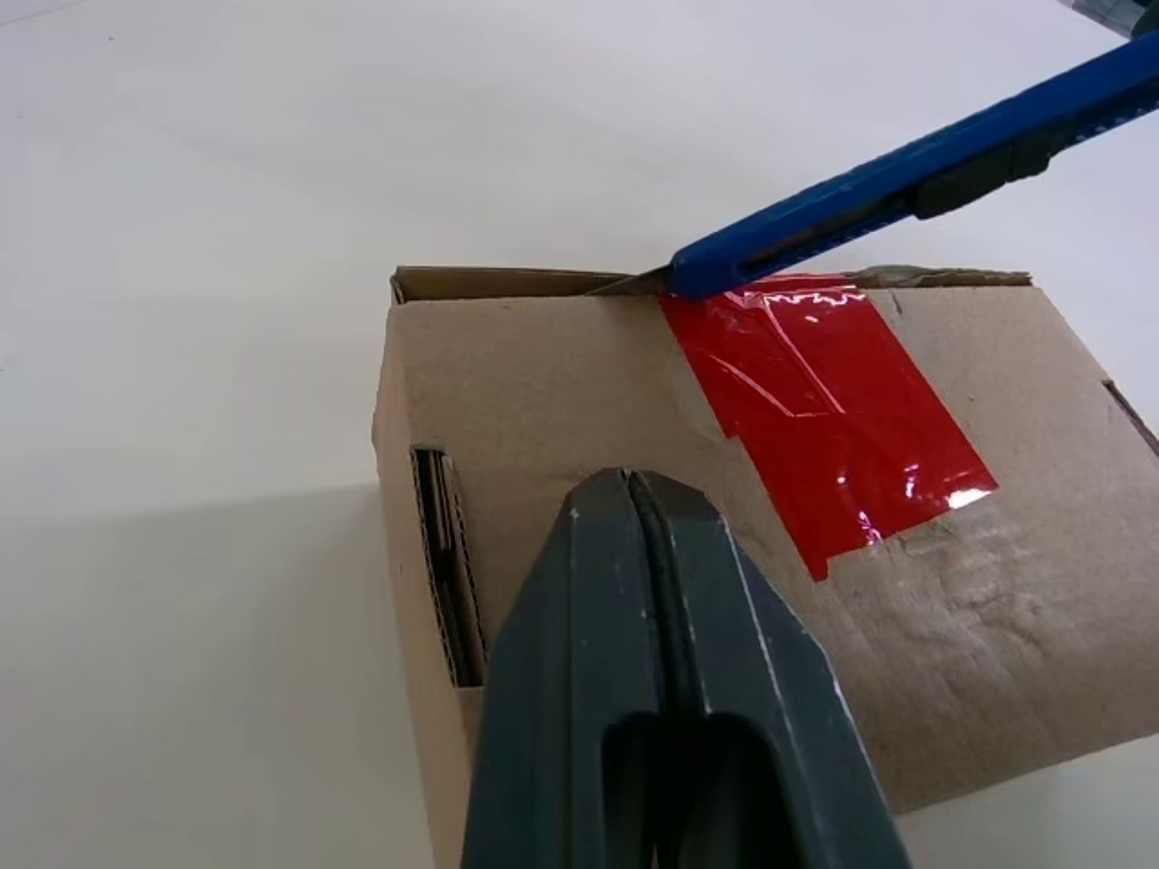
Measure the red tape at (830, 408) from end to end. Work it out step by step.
True size ≈ 4.9 cm
Opposite edges: (754, 284), (903, 528)
Apparent size = √((903 − 754)² + (528 − 284)²) = 286 px
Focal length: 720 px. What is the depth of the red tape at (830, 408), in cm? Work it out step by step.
Depth = focal length × true size ÷ apparent size = 720 × 4.9 ÷ 286 = 12.3 cm
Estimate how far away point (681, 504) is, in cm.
9.2
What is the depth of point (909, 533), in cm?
11.0
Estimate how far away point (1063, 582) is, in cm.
11.2
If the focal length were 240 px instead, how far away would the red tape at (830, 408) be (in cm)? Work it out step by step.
Depth = focal length × true size ÷ apparent size = 240 × 4.9 ÷ 286 = 4.1 cm
